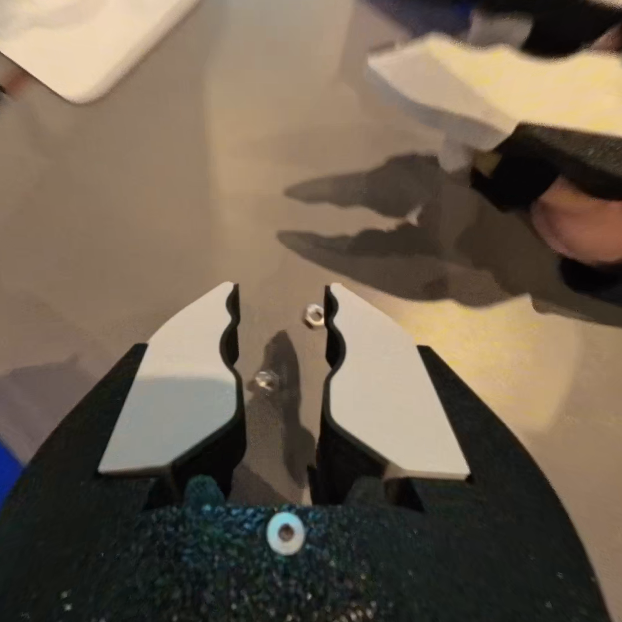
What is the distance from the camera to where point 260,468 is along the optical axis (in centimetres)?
19.4

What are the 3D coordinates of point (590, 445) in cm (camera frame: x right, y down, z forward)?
(15.5, 7.5, 19.9)

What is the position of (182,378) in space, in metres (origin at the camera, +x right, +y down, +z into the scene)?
(-0.033, 0.017, 0.079)

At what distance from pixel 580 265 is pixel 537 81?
0.14 metres

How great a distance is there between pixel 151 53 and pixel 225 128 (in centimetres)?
10.5

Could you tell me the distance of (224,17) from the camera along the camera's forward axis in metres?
0.27

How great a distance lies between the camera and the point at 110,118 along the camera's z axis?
0.25 metres

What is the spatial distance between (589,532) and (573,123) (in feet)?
0.67

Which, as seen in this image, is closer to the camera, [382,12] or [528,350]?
[528,350]

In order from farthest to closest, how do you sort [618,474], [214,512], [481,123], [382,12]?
[382,12]
[618,474]
[481,123]
[214,512]

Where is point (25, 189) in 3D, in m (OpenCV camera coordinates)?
(-0.230, -0.098, 0.235)

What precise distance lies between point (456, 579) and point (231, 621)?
3.1 centimetres

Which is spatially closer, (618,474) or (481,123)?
(481,123)

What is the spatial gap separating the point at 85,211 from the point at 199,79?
14.3 cm

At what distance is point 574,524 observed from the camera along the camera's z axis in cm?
18.9

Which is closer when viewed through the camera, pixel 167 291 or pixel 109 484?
pixel 109 484

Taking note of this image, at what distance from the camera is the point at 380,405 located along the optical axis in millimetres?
78

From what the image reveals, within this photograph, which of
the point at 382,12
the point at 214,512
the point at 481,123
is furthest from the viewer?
the point at 382,12

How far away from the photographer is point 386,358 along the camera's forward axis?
91 millimetres

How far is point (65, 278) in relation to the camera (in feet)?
0.72

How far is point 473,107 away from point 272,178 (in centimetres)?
15.2

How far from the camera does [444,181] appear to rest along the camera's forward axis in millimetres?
237

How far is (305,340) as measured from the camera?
0.21m
